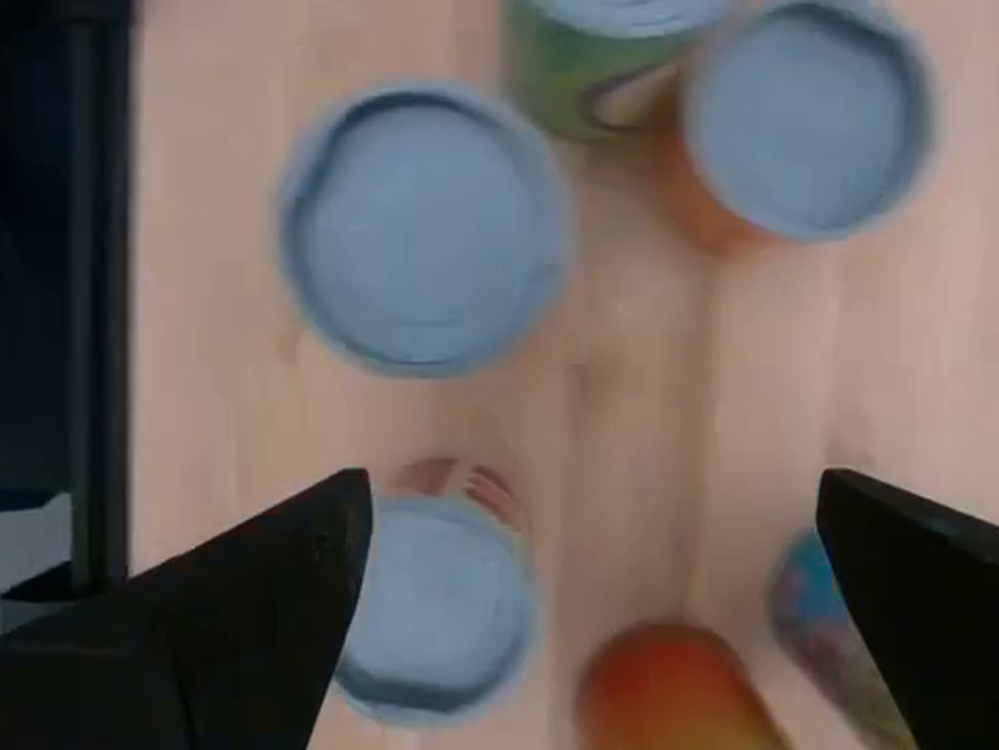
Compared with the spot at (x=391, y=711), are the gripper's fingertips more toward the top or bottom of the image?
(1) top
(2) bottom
1
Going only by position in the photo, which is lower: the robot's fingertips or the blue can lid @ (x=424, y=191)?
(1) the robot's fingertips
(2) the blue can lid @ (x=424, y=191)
1
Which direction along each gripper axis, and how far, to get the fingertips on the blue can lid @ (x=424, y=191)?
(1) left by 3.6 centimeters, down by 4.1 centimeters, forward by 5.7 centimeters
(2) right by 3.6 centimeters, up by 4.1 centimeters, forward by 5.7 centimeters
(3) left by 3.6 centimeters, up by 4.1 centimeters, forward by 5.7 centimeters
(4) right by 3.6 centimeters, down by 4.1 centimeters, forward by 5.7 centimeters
3
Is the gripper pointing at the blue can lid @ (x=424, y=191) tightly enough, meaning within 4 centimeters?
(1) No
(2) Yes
1
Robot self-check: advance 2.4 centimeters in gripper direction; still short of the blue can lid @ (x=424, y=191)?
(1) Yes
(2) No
1
